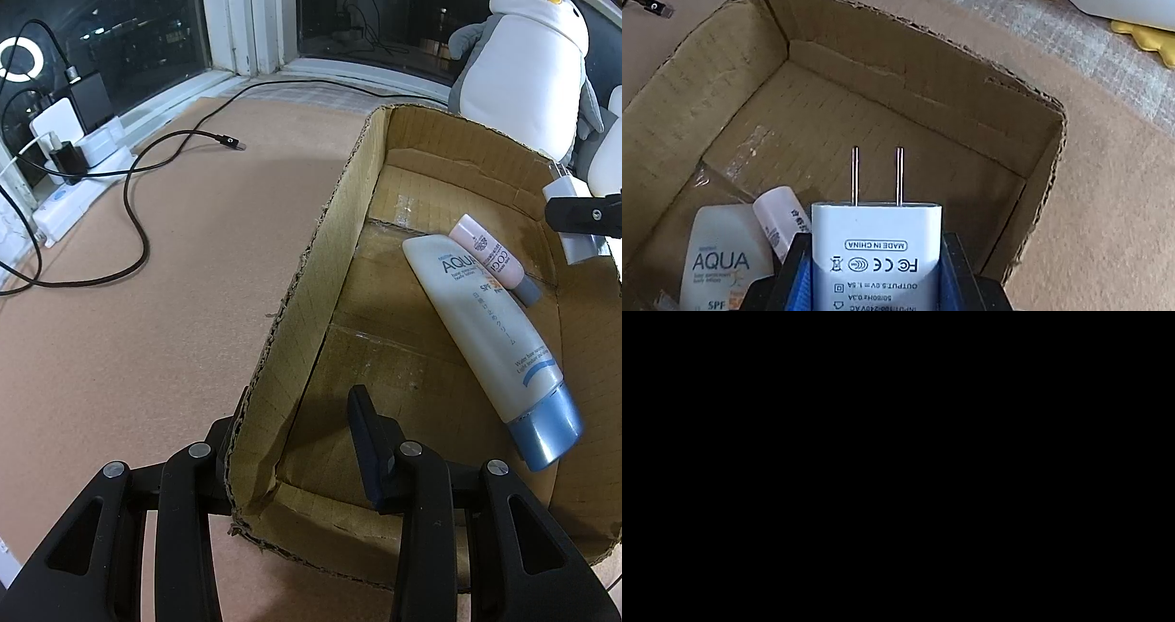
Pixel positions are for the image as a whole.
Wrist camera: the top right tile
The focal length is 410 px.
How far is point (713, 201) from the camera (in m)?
0.201
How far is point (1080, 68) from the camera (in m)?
0.224
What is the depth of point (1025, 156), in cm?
17.6
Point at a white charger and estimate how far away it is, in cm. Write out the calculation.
Location: (875, 278)
Edge pixels: (812, 257), (939, 257)
Size in the image = 939 - 812 = 127 px
True size ≈ 3.3 cm
Depth = focal length * true size / size in the image = 410 * 3.3 / 127 = 10.7 cm
